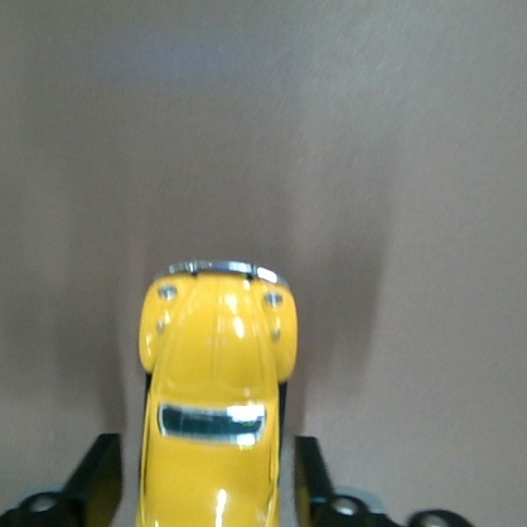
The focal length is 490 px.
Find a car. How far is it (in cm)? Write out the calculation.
Location: (216, 420)
Edge pixels: (143, 421), (281, 423)
Apparent size = √((281 - 143)² + (423 - 421)²) = 138 px
Real size ≈ 3.8 cm
Distance from the camera = focal length × real size / apparent size = 490 × 3.8 / 138 = 13.5 cm
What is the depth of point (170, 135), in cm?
14.8
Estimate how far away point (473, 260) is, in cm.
15.6
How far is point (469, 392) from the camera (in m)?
0.163
